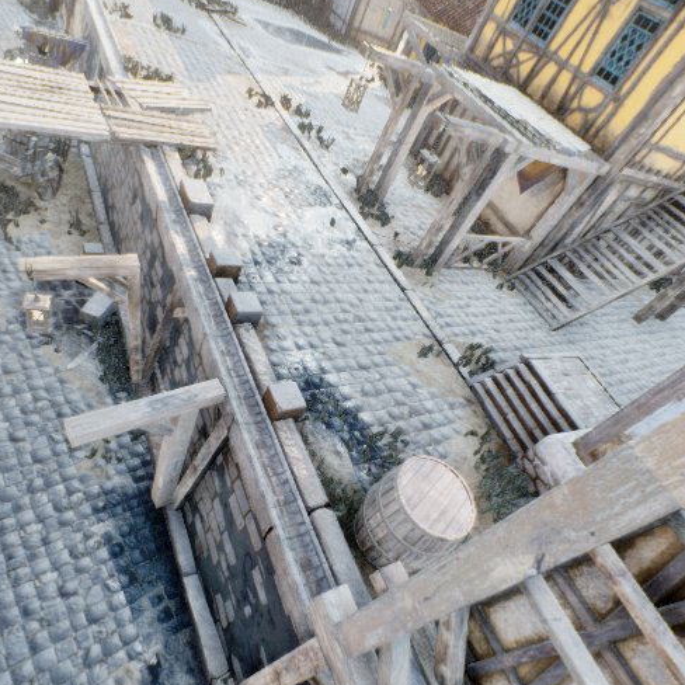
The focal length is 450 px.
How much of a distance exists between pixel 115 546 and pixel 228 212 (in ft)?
20.3

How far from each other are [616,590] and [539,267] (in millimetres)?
10251

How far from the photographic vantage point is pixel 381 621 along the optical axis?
2932 mm

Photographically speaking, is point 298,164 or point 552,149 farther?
point 298,164

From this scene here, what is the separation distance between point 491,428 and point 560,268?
6.19m

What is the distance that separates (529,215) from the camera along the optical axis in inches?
461

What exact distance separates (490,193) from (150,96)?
7.70 meters

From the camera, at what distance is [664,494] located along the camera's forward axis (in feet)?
5.08

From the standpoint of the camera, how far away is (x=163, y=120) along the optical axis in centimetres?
960

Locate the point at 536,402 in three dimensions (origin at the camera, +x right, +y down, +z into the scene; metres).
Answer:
(3.22, 1.01, 7.54)

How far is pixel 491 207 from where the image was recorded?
12571 mm

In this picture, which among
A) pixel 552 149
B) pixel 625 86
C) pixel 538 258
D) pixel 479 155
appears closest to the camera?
pixel 479 155

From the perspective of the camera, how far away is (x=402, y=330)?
830 centimetres

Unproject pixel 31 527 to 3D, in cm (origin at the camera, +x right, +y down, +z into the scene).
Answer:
(-485, 288, 668)

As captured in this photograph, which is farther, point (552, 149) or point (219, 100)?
point (219, 100)

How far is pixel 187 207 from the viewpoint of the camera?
793cm

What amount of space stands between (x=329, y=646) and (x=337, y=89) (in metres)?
17.6

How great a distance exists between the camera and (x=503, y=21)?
1199cm

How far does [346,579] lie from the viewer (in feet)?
15.2

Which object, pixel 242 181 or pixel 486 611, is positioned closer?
pixel 486 611

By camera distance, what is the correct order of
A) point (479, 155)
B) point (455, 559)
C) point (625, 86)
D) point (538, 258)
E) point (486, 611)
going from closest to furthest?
1. point (455, 559)
2. point (486, 611)
3. point (479, 155)
4. point (625, 86)
5. point (538, 258)

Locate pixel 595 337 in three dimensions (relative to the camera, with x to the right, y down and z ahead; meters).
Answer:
(6.19, -0.09, 11.26)

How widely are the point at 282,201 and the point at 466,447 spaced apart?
6.31 meters
